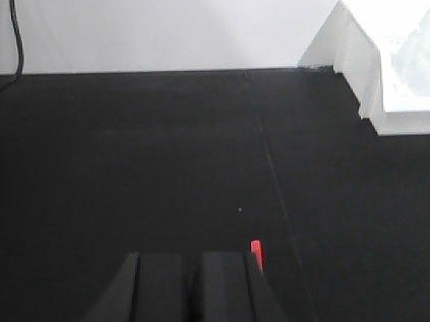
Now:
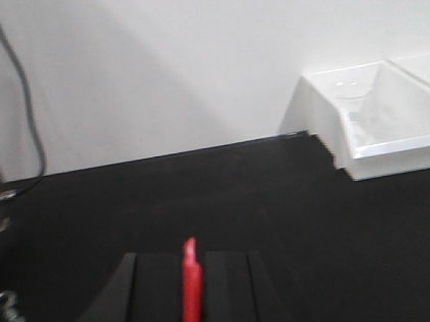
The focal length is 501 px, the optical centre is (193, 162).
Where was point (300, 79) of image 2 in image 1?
[337, 4]
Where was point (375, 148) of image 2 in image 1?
[411, 102]
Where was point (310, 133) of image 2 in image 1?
[336, 70]
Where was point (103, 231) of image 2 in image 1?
[81, 152]
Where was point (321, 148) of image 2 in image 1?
[346, 91]
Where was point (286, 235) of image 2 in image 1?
[290, 190]
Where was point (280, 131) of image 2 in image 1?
[301, 62]
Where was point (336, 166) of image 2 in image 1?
[361, 115]
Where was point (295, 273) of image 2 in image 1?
[294, 240]
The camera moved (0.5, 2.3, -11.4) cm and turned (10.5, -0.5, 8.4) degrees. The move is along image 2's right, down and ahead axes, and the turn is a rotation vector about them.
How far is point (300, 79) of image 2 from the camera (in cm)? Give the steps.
In image 1: (337, 4)
Lens distortion: small
Corrected for the turn = (337, 4) rotated by (-10.5, 0.5, -8.4) degrees = (318, 81)
Shift in x = 318 - 300 = 18 px
Pixels from centre = 318 - 193 = 125 px
Depth = (focal length * move right - pixels from centre * move ahead) / shift = (501 * 0.5 - 125 * (-11.4)) / 18 = (250.5 - (-1425)) / 18 = 1675.5 / 18 = 93.1 cm
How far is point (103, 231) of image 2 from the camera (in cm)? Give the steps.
In image 1: (81, 152)
Lens distortion: small
Corrected for the turn = (81, 152) rotated by (-10.5, 0.5, -8.4) degrees = (90, 261)
Shift in y = 261 - 231 = 30 px
Pixels from centre = 261 - 162 = 99 px
Depth = (focal length * move down - pixels from centre * move ahead) / shift = (501 * 2.3 - 99 * (-11.4)) / 30 = (1152.3 - (-1128.6)) / 30 = 2280.9 / 30 = 76.0 cm
